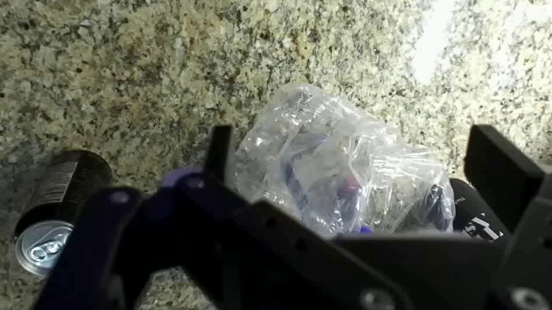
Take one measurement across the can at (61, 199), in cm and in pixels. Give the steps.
Actual size ≈ 12.4 cm
Edges: (19, 262), (94, 153)
Size in the image = √((94 - 19)² + (262 - 153)²) = 132 px
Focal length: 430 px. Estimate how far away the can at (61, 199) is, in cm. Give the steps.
Distance from the camera = focal length · actual size / size in the image = 430 · 12.4 / 132 = 40.4 cm
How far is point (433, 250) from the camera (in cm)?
9.2
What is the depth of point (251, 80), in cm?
46.4
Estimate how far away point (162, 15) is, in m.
0.42
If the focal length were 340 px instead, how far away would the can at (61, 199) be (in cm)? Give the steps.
Distance from the camera = focal length · actual size / size in the image = 340 · 12.4 / 132 = 31.9 cm
